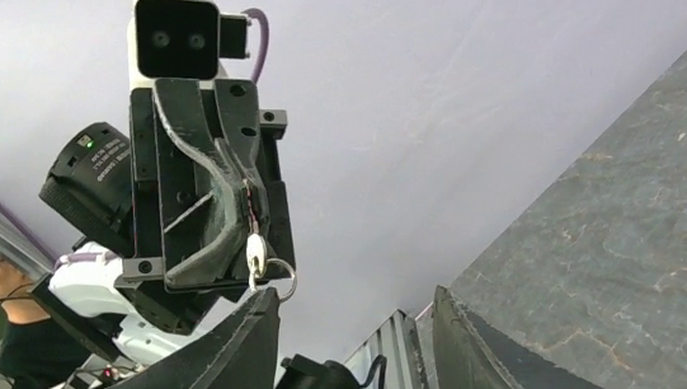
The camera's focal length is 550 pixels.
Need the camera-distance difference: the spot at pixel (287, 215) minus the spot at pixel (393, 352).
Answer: -0.461 meters.
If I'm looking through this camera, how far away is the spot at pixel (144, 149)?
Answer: 0.266 meters.
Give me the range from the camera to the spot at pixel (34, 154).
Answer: 0.782 meters.
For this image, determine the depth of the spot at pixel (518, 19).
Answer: 0.735 meters.
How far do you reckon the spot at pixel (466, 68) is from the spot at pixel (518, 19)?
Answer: 0.090 meters.
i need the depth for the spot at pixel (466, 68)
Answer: 0.750 meters.
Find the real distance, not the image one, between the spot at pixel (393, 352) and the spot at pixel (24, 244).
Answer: 0.554 meters.
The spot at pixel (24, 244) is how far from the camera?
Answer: 0.804 meters.
